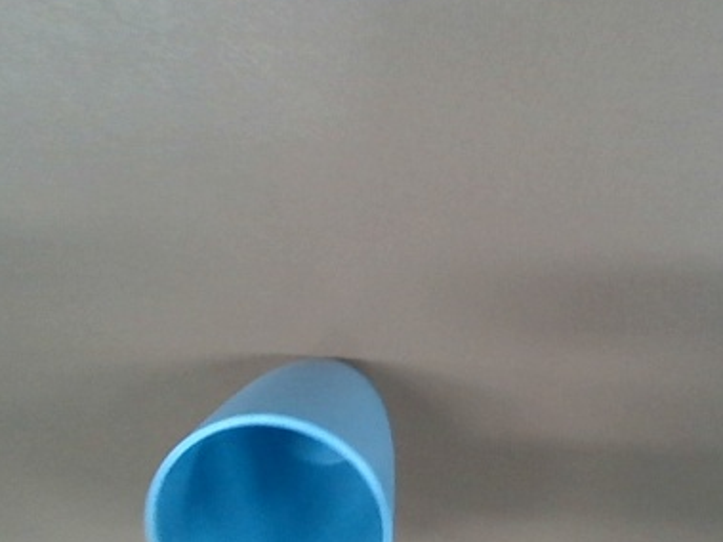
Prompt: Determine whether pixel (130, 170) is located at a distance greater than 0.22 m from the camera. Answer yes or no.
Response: yes

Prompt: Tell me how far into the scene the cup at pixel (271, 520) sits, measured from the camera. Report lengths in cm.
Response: 29.5 cm

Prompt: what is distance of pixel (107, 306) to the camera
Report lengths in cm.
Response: 33.7 cm

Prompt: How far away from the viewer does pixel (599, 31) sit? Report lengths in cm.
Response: 29.3 cm

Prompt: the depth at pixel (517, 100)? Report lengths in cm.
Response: 30.1 cm

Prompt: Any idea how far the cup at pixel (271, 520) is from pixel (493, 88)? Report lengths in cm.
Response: 19.6 cm

